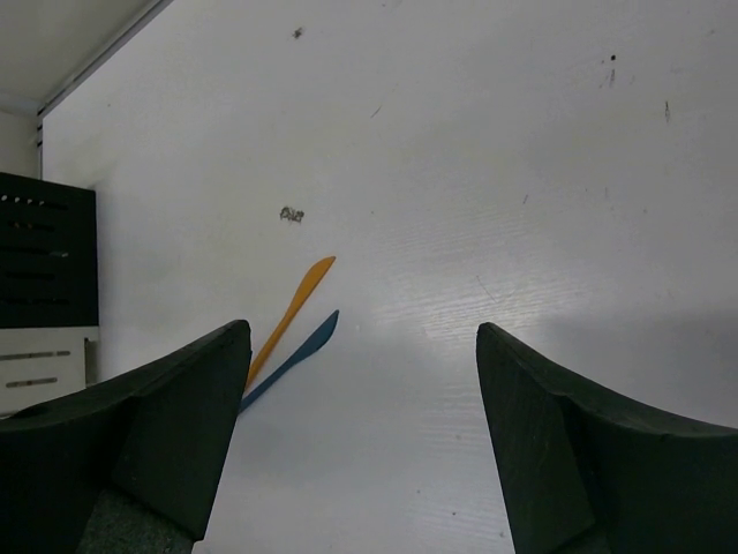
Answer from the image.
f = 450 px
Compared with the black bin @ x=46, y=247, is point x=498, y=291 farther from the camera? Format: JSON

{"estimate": false}

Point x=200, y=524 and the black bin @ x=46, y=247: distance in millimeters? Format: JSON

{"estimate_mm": 587}

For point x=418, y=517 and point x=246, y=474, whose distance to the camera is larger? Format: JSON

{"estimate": "point x=246, y=474"}

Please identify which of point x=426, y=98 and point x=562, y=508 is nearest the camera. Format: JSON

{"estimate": "point x=562, y=508"}

